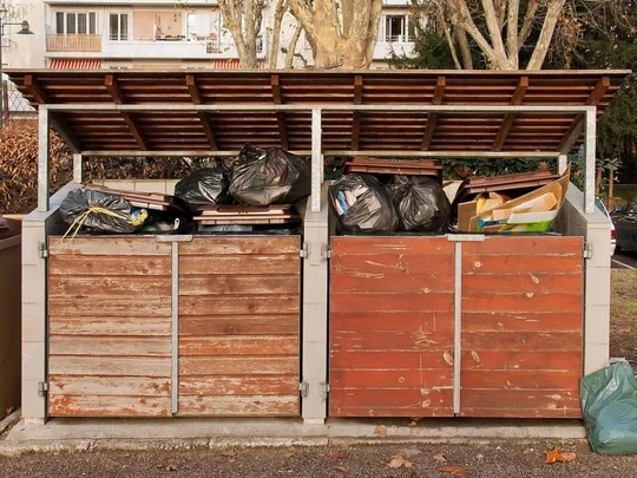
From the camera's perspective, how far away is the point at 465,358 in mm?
4867

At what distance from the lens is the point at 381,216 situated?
494 cm

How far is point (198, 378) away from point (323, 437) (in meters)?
0.94

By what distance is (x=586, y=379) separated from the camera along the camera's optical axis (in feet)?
15.9

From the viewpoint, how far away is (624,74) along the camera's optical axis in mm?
4866

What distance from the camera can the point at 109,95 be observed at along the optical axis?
5.16m

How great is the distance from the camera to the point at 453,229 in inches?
210

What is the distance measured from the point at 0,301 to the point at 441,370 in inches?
124

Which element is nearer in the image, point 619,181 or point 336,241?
point 336,241

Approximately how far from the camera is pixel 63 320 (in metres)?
4.91

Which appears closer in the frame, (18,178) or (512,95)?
(512,95)

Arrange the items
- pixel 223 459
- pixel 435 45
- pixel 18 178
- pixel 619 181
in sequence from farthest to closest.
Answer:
pixel 619 181 > pixel 435 45 > pixel 18 178 > pixel 223 459

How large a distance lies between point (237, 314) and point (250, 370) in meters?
0.39

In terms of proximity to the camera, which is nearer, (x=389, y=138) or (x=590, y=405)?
(x=590, y=405)

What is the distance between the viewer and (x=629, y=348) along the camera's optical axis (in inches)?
288

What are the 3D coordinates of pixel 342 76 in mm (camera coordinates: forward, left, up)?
(4915, -166, 1121)

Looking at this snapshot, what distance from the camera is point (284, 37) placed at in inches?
1402

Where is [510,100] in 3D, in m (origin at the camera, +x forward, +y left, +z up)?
(5.12, -1.37, 0.99)

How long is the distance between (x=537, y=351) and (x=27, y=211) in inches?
219

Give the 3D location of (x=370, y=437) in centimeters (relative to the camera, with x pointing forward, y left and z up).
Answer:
(480, -35, -133)

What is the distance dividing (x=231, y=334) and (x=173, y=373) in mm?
475

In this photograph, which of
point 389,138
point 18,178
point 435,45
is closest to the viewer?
point 389,138

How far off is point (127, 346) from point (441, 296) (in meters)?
2.18
